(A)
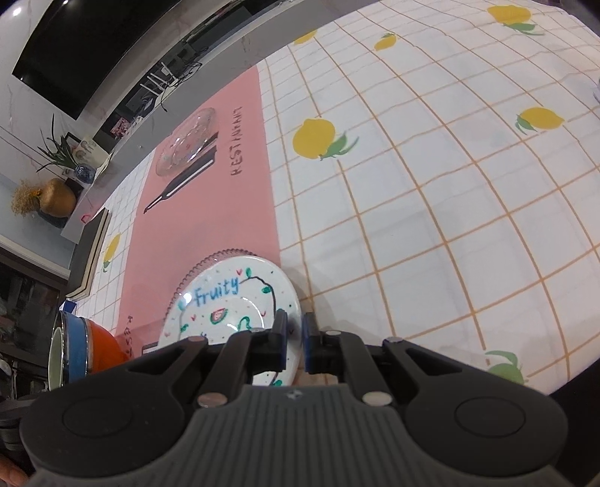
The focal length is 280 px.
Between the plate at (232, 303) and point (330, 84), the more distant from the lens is point (330, 84).
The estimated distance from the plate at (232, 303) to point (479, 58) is 0.331 m.
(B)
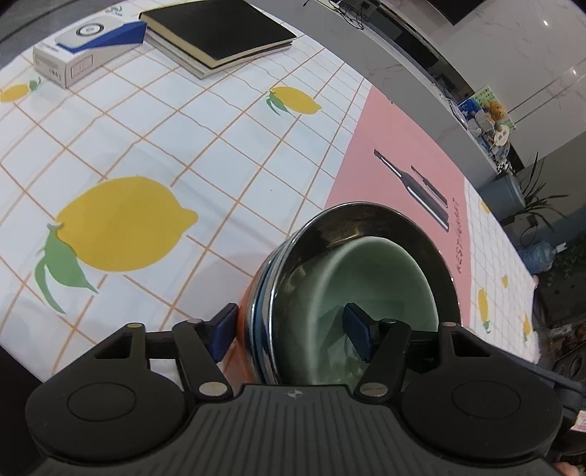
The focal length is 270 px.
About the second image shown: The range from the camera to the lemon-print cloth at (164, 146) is 0.193 m.
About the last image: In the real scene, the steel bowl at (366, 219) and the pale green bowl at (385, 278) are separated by 0.035 m, point to point.
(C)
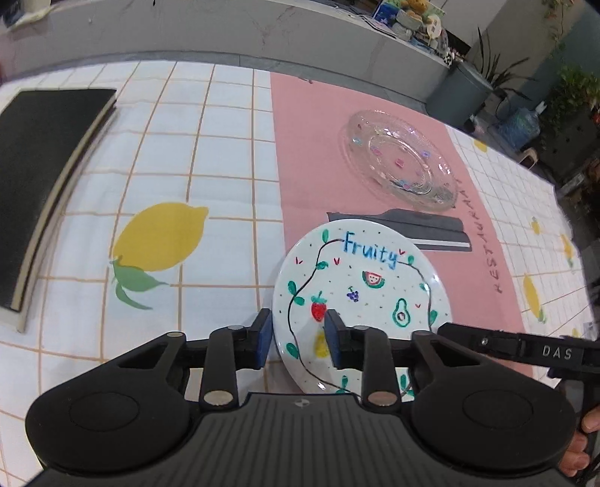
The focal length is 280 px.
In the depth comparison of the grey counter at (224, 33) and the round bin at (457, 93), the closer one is the grey counter.
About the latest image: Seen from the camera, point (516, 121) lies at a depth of 1.657 m.
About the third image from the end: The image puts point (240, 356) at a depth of 0.079 m.
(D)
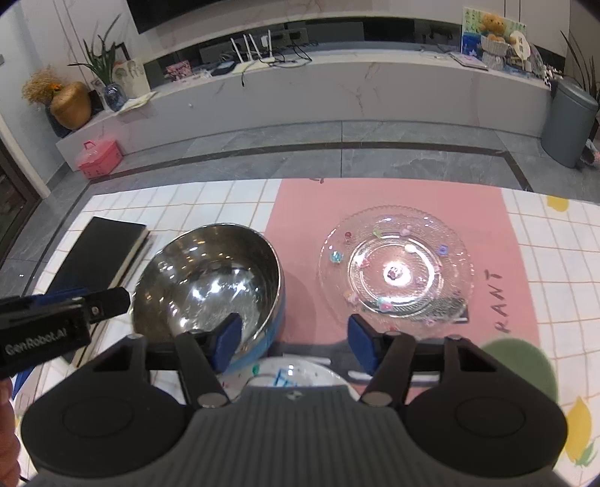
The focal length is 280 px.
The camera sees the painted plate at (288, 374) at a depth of 0.205 m.
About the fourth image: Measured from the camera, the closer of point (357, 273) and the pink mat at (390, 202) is point (357, 273).
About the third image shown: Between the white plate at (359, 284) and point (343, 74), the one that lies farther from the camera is point (343, 74).
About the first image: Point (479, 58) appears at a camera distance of 0.189 m.
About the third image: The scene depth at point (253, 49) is 0.999 m.
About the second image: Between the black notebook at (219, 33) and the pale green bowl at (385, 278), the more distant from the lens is the black notebook.
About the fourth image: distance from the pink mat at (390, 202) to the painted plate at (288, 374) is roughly 0.213 m
